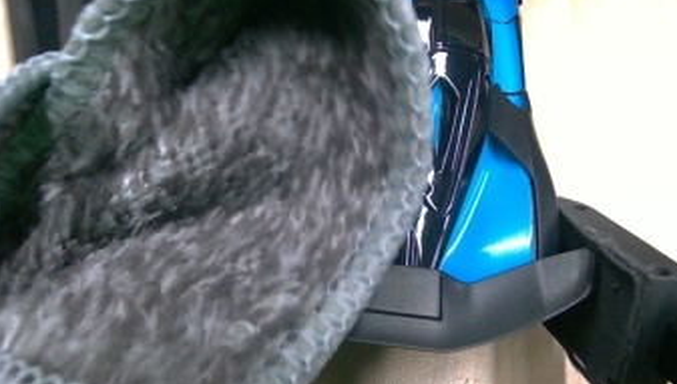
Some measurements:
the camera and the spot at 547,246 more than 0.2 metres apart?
No

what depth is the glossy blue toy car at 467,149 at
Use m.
~0.081 metres

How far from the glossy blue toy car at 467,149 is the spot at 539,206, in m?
~0.016 metres

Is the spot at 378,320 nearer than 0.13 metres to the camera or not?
Yes

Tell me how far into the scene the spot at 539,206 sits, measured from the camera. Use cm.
~7.7 centimetres

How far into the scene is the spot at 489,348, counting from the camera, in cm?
~9.6 centimetres

